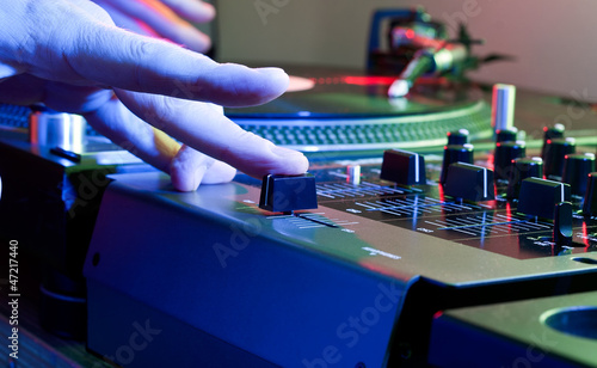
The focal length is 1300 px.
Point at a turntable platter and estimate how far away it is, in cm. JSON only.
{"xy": [364, 112], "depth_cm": 120.3}
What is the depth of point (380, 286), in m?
0.73
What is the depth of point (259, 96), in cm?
76.6
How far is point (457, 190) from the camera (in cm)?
91.2
